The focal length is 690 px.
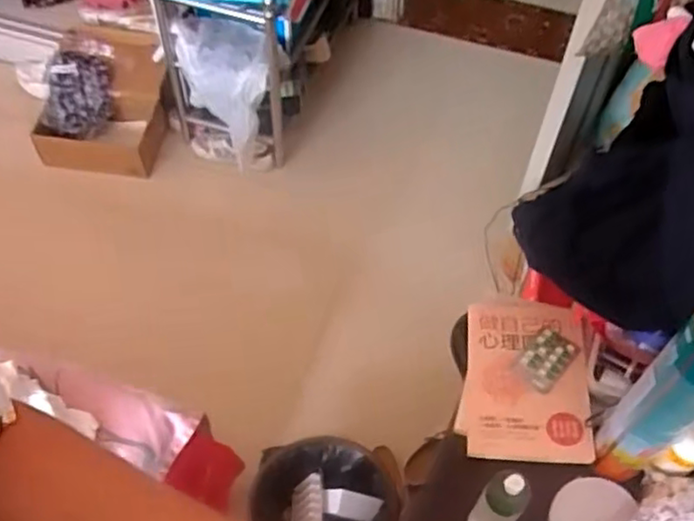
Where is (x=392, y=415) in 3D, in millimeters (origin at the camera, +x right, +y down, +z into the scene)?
(175, 593, 2569)

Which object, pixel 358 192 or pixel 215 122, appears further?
pixel 358 192

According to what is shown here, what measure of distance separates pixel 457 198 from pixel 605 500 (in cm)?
151.9

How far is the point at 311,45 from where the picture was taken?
7.339 ft

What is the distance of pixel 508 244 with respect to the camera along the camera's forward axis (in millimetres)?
1875

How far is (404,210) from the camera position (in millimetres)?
2271

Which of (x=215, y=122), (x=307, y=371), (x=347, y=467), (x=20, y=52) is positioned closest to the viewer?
(x=347, y=467)

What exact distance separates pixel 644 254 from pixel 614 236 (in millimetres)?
53

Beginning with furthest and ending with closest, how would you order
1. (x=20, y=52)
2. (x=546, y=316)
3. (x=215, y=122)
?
(x=20, y=52)
(x=215, y=122)
(x=546, y=316)

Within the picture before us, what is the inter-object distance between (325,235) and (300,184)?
0.212 m

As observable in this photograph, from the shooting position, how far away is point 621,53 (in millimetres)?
1675

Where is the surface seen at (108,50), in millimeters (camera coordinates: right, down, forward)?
(-675, -588, 2097)

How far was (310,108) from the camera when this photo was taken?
2.417 metres

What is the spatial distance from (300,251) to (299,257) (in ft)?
0.084

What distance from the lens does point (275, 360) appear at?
2618 mm

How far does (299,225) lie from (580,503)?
1730mm

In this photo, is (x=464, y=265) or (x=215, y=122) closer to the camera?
(x=215, y=122)

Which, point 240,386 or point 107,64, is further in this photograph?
point 240,386

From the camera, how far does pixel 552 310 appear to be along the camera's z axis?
34.91 inches

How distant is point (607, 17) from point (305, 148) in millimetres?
1165

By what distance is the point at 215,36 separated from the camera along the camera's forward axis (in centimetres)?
182.6

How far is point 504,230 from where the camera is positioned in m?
1.844

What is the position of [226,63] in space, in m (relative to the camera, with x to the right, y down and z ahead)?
(-0.304, -0.496, 1.865)
